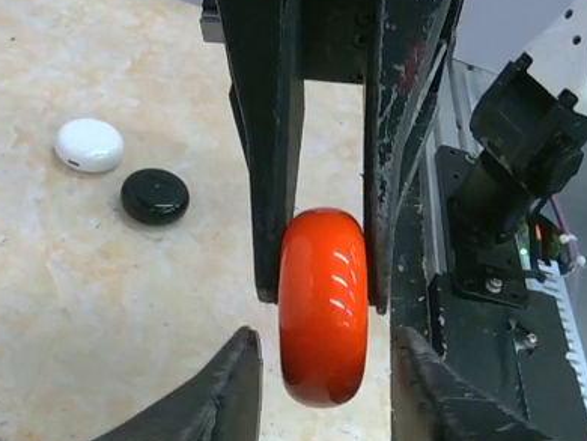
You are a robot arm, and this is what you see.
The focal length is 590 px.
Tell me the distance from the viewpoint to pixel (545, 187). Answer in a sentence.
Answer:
The camera is 44.9 centimetres from pixel (545, 187).
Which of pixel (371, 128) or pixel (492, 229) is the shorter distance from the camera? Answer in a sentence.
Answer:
It's pixel (371, 128).
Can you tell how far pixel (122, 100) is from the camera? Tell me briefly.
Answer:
Somewhere near 52.9 centimetres.
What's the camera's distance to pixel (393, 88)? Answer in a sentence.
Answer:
Pixel (393, 88) sits about 13.3 centimetres away.
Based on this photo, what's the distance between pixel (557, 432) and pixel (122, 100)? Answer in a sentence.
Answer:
They're about 44.1 centimetres apart.
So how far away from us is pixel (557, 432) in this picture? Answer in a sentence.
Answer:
That's 39.5 centimetres.
